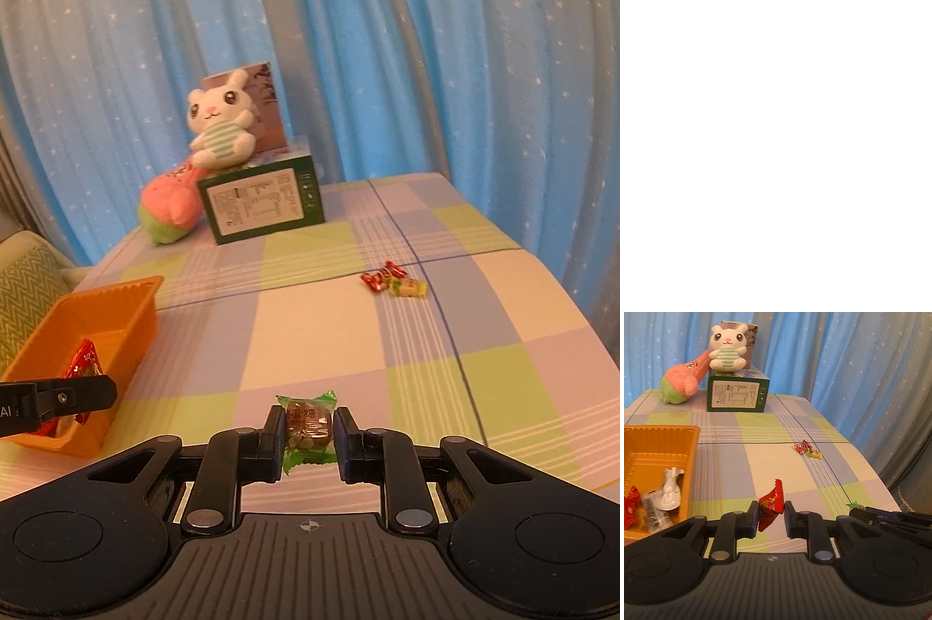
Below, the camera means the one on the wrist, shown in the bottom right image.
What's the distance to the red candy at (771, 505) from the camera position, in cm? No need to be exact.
It's about 14 cm away.
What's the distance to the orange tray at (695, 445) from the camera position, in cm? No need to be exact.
It's about 32 cm away.
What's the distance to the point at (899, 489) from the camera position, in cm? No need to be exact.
It's about 117 cm away.
